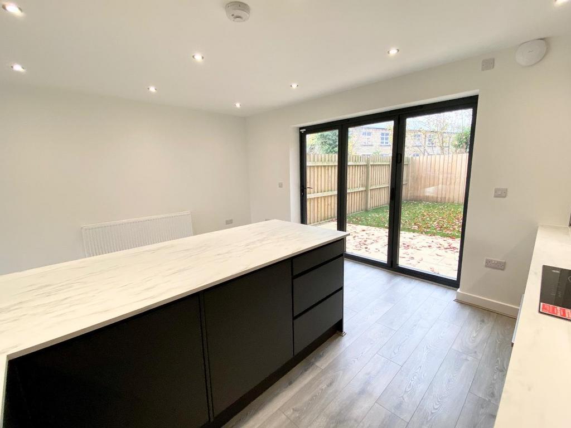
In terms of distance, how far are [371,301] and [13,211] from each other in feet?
14.1

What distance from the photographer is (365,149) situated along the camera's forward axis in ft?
11.8

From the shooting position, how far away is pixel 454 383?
1.69 metres

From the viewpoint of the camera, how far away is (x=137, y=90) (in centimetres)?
312

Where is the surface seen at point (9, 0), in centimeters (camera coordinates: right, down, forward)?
(-170, -132, 150)

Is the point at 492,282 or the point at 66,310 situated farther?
the point at 492,282

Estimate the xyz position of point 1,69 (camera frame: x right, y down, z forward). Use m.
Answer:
(-2.83, -1.44, 2.42)

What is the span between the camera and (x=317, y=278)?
1866mm

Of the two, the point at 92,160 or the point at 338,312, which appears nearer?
the point at 338,312

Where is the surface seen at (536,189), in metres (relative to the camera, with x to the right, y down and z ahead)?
(2.28, -0.22, 2.21)

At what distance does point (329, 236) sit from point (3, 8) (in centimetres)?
269

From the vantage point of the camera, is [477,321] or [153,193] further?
[153,193]

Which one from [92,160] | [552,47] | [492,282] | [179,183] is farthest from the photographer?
[179,183]

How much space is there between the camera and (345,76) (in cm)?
286

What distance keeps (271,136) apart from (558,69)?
355 centimetres

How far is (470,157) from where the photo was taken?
8.78 ft

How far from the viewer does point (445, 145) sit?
2883mm

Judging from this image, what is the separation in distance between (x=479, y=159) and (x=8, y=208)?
522 centimetres

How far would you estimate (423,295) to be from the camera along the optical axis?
9.30 ft

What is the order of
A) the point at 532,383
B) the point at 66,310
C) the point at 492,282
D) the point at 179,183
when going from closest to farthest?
1. the point at 532,383
2. the point at 66,310
3. the point at 492,282
4. the point at 179,183

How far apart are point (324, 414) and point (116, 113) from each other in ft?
13.8

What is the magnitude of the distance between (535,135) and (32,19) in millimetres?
4074

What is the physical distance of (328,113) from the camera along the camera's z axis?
3.64m
